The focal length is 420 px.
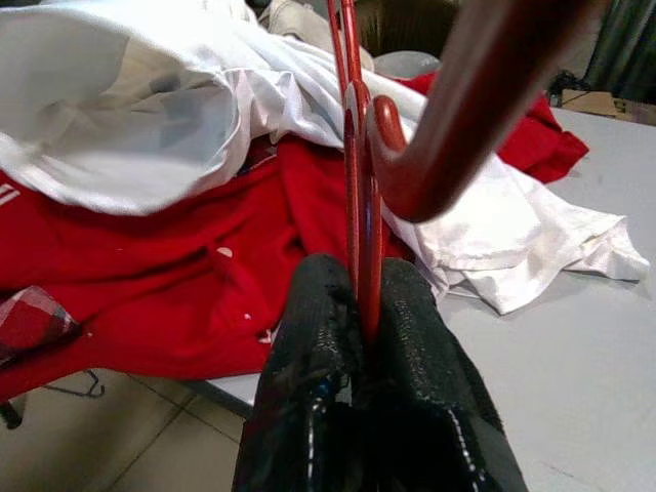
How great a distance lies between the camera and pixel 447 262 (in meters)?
0.262

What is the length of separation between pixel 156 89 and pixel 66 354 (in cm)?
16.1

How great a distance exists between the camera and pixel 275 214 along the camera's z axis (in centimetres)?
27.2

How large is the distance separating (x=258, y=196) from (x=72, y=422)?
2.854ft

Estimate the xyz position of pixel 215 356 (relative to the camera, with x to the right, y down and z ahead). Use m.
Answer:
(-0.055, 0.056, 0.205)

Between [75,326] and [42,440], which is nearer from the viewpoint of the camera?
[75,326]

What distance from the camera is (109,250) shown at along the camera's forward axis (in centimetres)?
23.9

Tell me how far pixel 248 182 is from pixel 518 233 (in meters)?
0.192

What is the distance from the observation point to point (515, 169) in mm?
368

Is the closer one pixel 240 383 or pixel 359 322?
pixel 359 322

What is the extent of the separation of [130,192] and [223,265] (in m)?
0.068

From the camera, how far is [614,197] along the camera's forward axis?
1.376 feet

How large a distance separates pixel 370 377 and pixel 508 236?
0.857ft

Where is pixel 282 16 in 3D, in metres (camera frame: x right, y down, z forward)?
(-0.050, -0.247, 0.455)

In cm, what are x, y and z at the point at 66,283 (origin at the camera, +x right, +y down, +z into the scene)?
(-14.9, 2.3, 23.5)

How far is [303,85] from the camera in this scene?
27.3 centimetres

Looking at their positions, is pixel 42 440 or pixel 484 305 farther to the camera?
pixel 42 440

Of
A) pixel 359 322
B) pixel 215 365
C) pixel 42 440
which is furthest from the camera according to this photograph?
pixel 42 440

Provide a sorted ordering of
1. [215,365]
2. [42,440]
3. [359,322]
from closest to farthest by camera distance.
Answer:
[359,322]
[215,365]
[42,440]

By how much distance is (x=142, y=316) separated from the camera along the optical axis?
0.227 metres

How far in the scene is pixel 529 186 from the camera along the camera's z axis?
36.1cm

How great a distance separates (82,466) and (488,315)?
0.895 m

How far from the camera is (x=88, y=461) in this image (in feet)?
2.707
